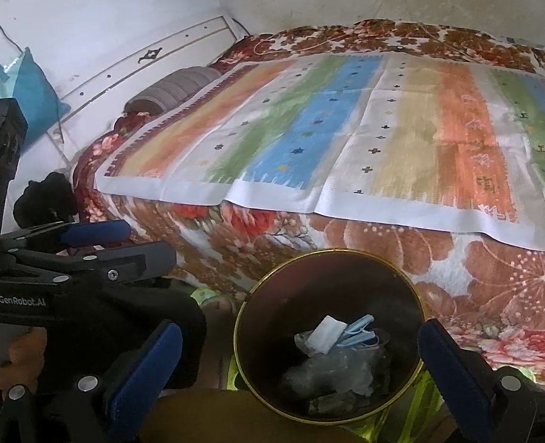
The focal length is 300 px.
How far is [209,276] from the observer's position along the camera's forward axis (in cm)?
74.6

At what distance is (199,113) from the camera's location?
0.86m

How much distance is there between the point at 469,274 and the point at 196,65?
4.974 ft

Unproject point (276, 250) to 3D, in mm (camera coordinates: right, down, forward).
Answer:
(7, 48, 489)

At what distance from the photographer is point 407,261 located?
36.2 centimetres

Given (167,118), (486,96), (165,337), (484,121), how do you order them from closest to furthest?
(165,337) < (484,121) < (486,96) < (167,118)

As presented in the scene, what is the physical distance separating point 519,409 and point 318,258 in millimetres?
383

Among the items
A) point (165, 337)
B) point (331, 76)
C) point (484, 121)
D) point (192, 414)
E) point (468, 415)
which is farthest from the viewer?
point (331, 76)

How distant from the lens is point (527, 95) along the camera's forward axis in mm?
553

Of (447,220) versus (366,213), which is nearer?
(447,220)

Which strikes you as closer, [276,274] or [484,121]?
[276,274]

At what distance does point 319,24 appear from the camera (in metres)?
1.29

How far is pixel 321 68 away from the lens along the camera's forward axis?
908 mm

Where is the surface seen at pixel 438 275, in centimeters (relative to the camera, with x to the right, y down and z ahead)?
(21.9, 6.9, 34.1)

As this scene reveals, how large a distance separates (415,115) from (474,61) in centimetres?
62.9

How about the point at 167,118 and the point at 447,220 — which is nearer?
the point at 447,220

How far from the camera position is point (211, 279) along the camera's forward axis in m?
0.76

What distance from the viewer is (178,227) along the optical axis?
0.61 m

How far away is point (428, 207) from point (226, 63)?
4.271ft

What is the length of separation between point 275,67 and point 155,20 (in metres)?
0.73

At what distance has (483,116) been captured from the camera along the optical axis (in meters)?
0.50

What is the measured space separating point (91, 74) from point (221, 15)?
0.89 m

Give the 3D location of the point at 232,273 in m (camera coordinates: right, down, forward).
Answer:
(-0.091, 0.117, 0.661)
